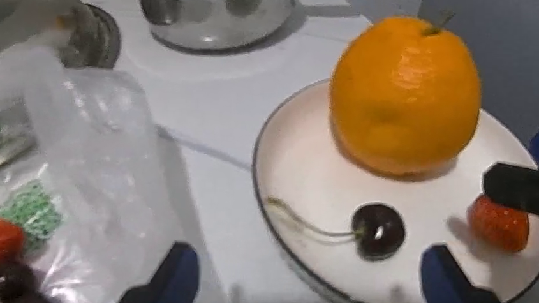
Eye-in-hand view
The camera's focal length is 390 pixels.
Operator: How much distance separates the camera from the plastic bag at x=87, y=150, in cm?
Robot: 15.7
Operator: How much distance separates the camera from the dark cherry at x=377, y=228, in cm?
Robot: 19.1
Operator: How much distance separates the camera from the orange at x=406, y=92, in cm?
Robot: 19.5
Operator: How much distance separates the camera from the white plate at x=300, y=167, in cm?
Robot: 24.0
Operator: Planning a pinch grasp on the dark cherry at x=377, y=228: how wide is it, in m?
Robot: 0.026
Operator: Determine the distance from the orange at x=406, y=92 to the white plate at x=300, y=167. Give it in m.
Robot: 0.082
